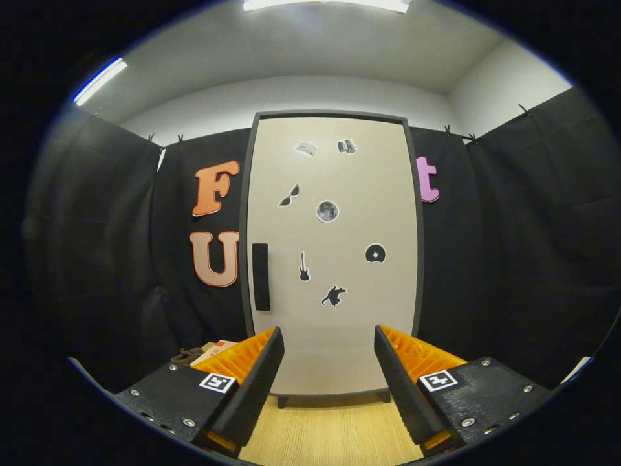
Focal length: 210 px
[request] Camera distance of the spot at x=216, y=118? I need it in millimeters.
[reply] about 1060 mm
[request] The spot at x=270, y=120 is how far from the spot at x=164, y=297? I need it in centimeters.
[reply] about 98.4 cm
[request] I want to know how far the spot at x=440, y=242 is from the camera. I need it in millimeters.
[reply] about 795 mm
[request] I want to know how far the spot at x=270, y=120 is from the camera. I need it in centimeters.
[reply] about 35.4 cm
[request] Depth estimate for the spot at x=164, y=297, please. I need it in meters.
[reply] about 0.808 m
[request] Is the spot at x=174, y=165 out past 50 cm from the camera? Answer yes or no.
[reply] yes
